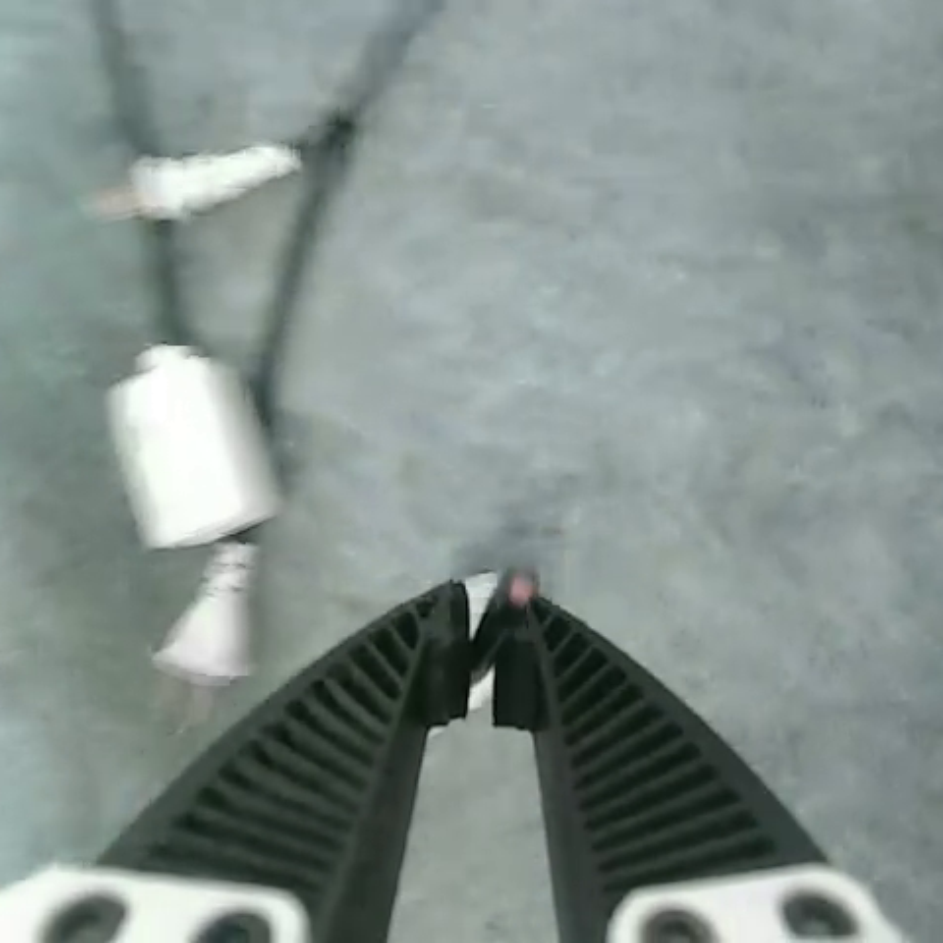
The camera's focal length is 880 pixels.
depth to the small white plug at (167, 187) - 25 cm
